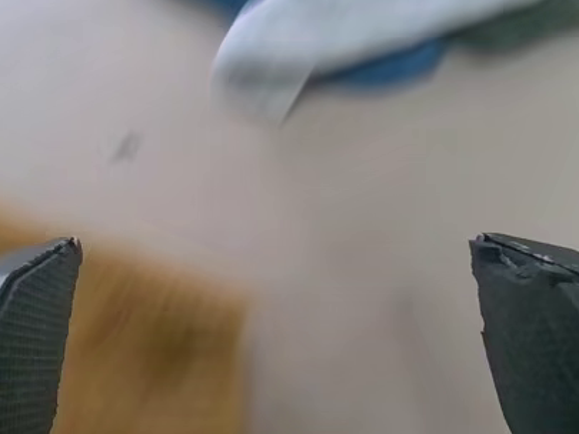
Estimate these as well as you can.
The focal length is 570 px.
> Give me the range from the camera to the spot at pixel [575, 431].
7.4 cm.
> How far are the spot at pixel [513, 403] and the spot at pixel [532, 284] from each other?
I get 1.8 cm.
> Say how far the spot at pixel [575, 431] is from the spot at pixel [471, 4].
The distance is about 19.2 cm.
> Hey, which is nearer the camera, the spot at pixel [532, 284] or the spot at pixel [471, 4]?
Looks like the spot at pixel [532, 284].
